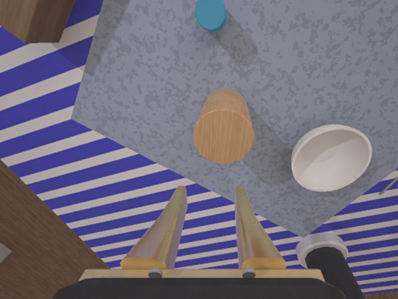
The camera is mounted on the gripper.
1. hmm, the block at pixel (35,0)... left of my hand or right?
left
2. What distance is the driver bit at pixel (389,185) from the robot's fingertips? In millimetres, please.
317 millimetres
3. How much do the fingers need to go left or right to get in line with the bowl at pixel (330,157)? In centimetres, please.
16.0 centimetres to the right
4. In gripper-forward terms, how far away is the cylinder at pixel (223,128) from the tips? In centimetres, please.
7.1 centimetres
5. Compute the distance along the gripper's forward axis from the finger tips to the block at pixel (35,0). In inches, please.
4.5 inches
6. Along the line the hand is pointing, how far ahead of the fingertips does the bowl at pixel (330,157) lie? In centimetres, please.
14.1 centimetres
